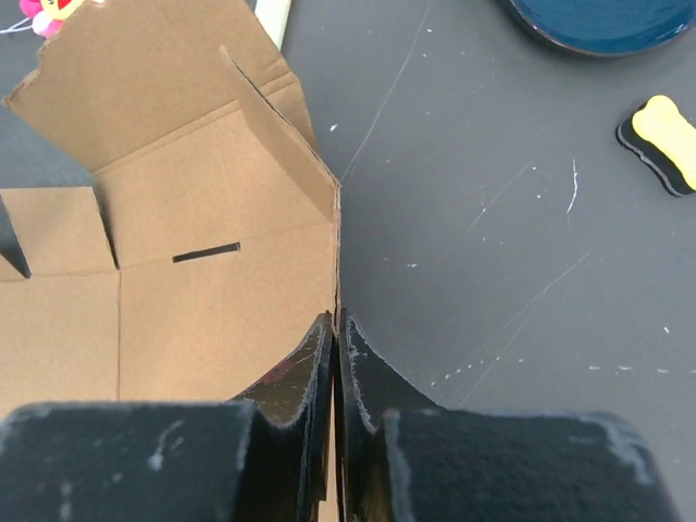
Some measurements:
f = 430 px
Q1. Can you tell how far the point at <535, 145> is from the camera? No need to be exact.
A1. The distance from the camera to the point at <535, 145> is 12 inches.

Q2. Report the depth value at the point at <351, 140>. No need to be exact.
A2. The range from the camera to the point at <351, 140> is 12 inches.

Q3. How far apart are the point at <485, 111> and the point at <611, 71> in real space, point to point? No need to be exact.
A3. The actual distance between the point at <485, 111> and the point at <611, 71> is close to 4 inches.

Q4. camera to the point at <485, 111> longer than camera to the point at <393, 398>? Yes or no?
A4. Yes

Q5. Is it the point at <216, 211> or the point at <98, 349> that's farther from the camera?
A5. From the camera's viewpoint, the farther of the point at <216, 211> and the point at <98, 349> is the point at <98, 349>.

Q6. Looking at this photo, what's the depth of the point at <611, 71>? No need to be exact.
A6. The point at <611, 71> is at a depth of 13 inches.

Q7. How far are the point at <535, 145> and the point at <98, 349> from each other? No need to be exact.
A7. A string stretched from the point at <535, 145> to the point at <98, 349> would measure 13 inches.

